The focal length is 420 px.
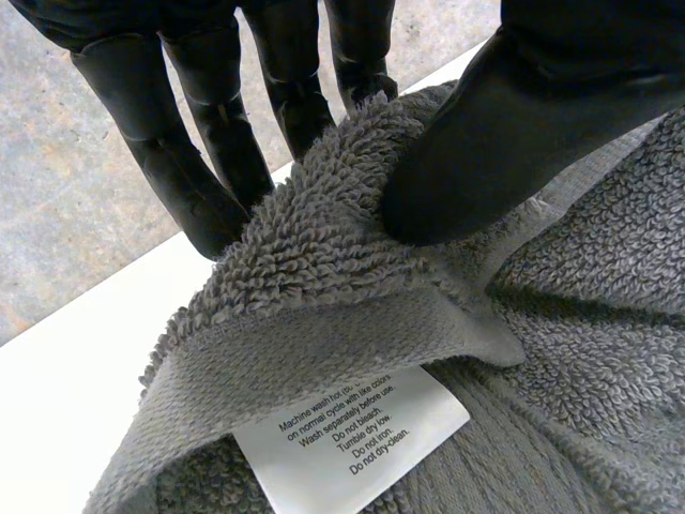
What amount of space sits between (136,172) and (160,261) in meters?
0.127

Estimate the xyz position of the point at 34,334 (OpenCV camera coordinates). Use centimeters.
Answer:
(-37.9, 9.1, 51.0)

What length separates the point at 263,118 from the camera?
59.8cm

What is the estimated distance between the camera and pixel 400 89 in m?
0.671

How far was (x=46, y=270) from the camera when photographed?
0.541 meters

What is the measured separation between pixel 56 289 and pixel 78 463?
0.313 metres

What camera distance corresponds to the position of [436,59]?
0.683m

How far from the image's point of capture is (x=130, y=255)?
0.576 m

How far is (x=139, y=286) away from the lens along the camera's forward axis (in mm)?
492

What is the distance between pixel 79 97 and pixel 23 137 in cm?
7.9

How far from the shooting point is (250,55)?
56.4 centimetres

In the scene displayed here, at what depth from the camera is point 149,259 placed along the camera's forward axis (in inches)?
21.75

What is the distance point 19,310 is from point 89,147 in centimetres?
23.2

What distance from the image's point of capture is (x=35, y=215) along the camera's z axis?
51.7 centimetres

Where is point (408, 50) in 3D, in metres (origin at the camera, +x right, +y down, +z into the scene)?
(0.102, -0.331, 0.659)

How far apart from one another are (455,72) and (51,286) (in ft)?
2.137

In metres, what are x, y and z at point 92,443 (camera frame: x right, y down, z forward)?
(-0.200, 0.146, 0.332)
